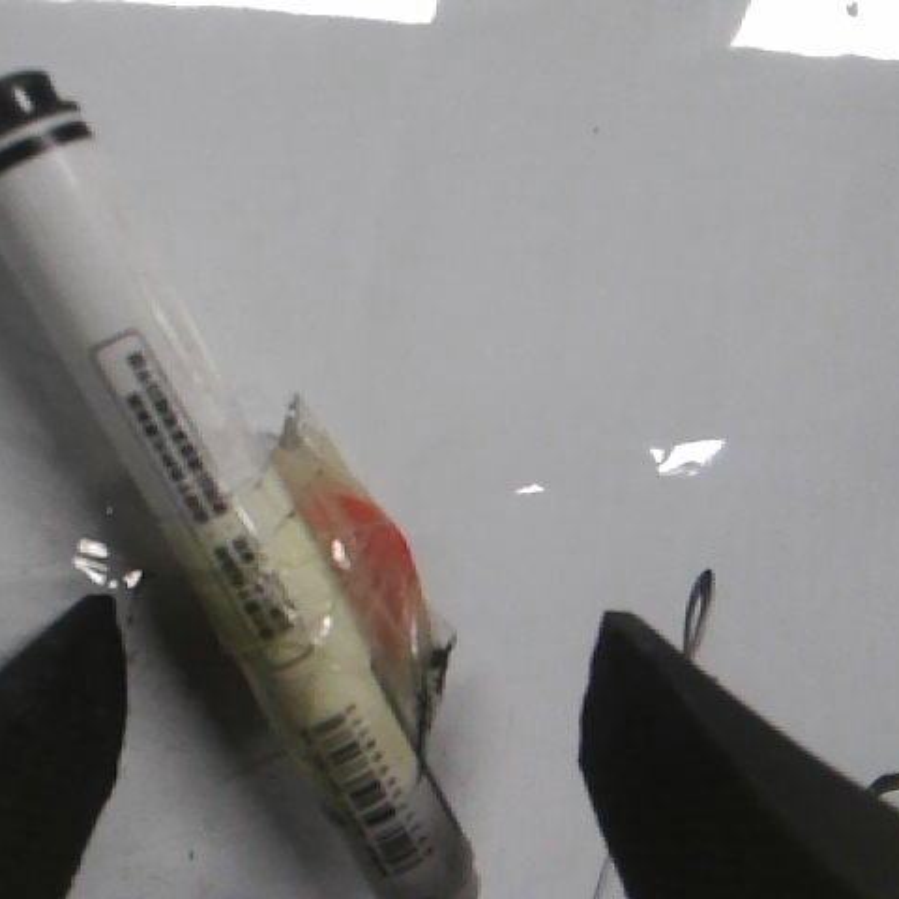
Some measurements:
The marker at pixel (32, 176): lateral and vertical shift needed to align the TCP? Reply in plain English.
Roughly 3.2 centimetres left and 6.1 centimetres up.

